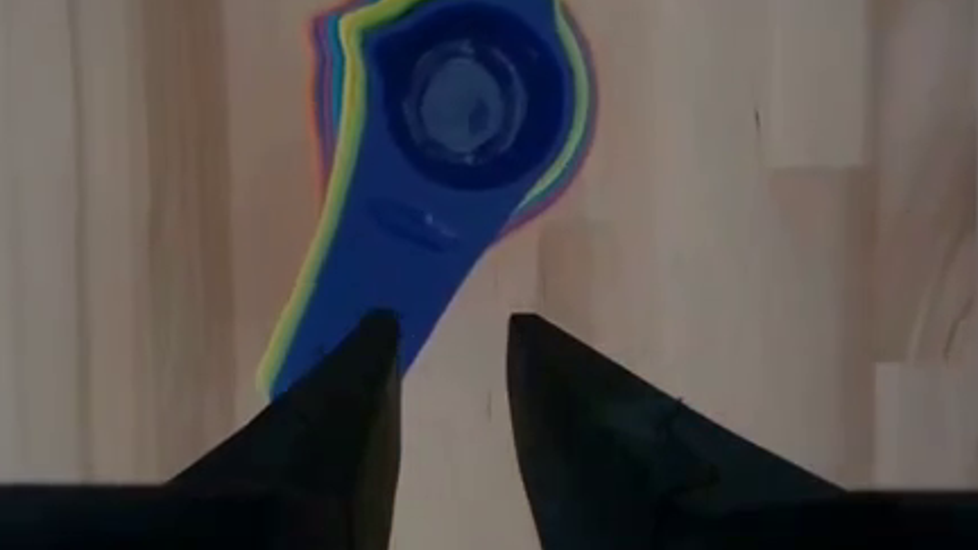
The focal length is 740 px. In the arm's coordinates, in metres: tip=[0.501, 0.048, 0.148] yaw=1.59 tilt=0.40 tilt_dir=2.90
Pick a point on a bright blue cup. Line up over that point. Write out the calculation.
Bright blue cup: pixel (465, 102)
Where the gripper would land: (386, 298)
Offset right in the image ≈ 0.016 m
Offset up in the image ≈ 0.056 m
Image right, in the arm's axes = (cos(yaw), sin(yaw)) = (cos(1.59), sin(1.59)) = (-0.019, 1.000)
Image up, in the arm's axes = (-sin(yaw), cos(yaw)) = (-1.000, -0.019)
Move = offset right × image right + offset up × image up = 0.016 × (-0.019, 1.000) + 0.056 × (-1.000, -0.019) = (-0.056, 0.015) m
Goal = tip + move = (0.501, 0.048) + (-0.056, 0.015) = (0.445, 0.063) m
Length of the move = √((-0.056)² + 0.015²) = 0.058 m
Lined up already (within 0.02 m)? 0.058 ≥ 0.02, so no
